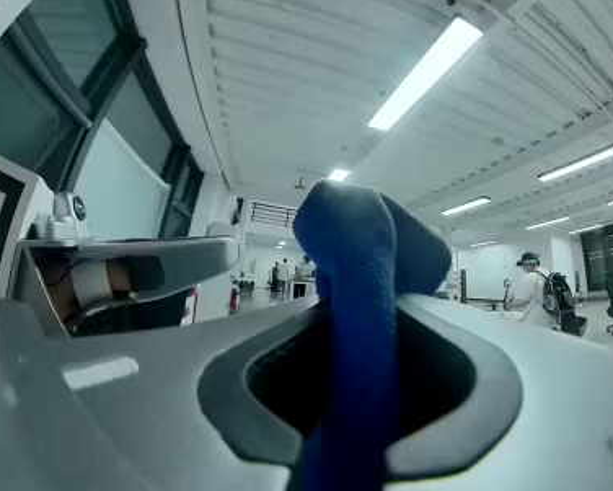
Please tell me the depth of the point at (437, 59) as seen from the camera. 0.96m
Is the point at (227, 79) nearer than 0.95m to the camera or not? no
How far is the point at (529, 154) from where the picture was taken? 2.09m
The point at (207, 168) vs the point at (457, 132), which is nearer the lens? the point at (457, 132)
